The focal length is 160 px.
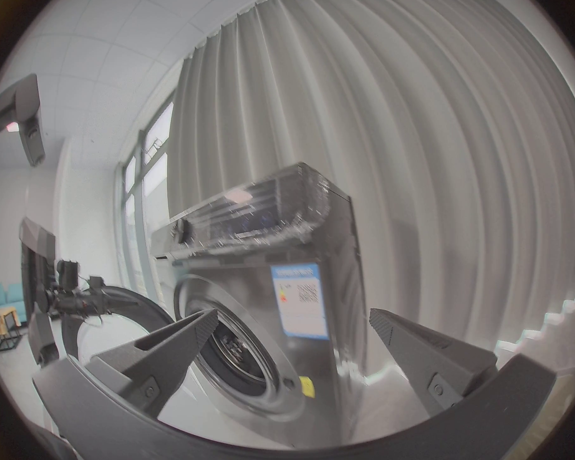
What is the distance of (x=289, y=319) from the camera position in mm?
215

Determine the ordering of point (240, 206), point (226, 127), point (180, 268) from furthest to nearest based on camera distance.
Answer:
point (226, 127), point (180, 268), point (240, 206)

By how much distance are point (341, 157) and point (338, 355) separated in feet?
1.907

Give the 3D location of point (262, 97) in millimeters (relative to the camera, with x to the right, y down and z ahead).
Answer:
(-143, -739, 750)

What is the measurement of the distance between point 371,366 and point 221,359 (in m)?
0.625

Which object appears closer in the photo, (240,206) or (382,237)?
(240,206)

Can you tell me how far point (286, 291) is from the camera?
0.213 metres

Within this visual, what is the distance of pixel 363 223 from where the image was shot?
54.8 cm

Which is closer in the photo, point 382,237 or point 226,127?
point 382,237

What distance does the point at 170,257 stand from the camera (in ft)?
1.225

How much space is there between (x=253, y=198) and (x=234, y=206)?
41mm

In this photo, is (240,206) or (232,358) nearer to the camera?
(240,206)

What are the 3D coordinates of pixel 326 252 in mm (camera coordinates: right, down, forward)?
(49, 29, 199)

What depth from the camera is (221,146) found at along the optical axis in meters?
0.824

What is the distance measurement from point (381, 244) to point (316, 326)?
1.588 feet

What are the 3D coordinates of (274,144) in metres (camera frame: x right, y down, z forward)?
(-0.067, -0.433, 0.768)

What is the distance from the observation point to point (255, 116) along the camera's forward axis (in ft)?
2.459

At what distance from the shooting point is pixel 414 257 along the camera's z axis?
47.2cm

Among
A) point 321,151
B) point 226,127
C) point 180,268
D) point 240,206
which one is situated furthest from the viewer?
point 226,127

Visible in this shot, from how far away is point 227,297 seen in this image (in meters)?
0.279

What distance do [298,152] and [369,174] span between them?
305 millimetres

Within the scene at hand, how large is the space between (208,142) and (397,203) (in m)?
1.065

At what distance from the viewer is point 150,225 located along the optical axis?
1935 mm
